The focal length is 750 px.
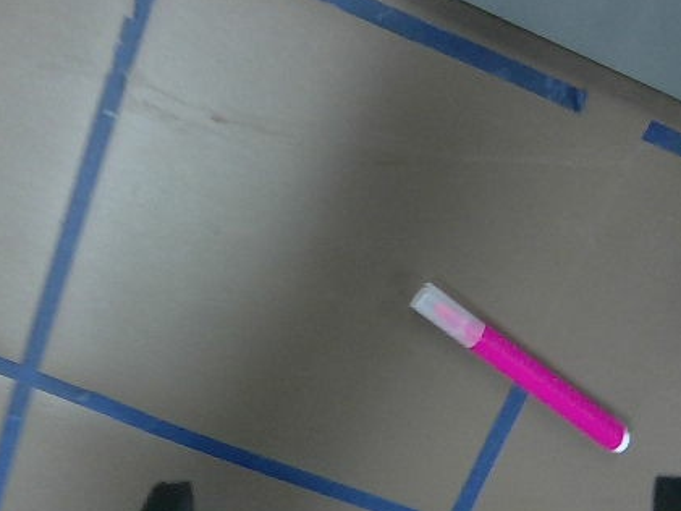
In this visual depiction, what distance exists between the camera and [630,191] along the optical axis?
35.6cm

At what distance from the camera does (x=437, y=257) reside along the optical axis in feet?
1.22

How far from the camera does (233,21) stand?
0.34 meters

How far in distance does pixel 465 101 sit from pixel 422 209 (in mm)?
56

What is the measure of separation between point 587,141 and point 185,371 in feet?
0.77

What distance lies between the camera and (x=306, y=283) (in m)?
0.38

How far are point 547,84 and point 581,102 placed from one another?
0.02m

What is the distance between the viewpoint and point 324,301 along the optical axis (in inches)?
15.02

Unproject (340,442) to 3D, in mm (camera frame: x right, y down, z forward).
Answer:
(0, 99, 404)

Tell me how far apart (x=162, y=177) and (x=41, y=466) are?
0.18m

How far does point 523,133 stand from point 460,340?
10.6 centimetres

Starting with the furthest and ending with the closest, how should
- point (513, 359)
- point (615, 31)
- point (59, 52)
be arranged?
point (513, 359)
point (59, 52)
point (615, 31)

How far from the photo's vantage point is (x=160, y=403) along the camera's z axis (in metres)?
0.40

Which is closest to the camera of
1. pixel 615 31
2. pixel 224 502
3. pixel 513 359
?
pixel 615 31

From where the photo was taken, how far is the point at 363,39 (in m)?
0.34

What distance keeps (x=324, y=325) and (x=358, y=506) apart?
10.7 centimetres

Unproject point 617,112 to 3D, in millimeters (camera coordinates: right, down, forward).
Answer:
(130, -67, 346)

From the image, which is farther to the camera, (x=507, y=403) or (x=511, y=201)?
(x=507, y=403)

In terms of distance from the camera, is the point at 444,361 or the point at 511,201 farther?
the point at 444,361

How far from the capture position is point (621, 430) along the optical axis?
15.20 inches

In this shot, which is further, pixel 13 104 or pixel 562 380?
pixel 562 380

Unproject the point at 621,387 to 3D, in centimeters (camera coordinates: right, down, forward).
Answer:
(14.5, 6.8, 38.7)

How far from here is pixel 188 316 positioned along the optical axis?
0.39 metres
